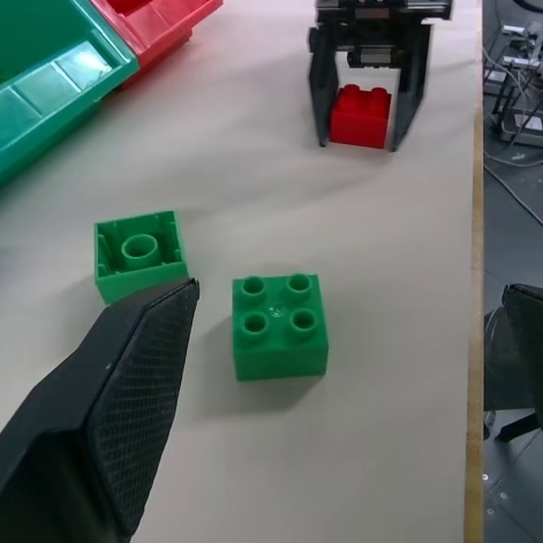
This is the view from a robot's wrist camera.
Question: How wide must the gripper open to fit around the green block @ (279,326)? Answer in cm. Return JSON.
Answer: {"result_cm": 3.1}

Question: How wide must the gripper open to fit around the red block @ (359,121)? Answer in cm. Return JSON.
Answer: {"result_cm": 3.1}

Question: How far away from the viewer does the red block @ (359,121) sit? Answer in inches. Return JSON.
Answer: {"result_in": 10.0}

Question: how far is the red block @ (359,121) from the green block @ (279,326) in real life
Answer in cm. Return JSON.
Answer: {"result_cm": 14.8}

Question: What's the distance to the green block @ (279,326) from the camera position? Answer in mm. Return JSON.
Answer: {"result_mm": 154}

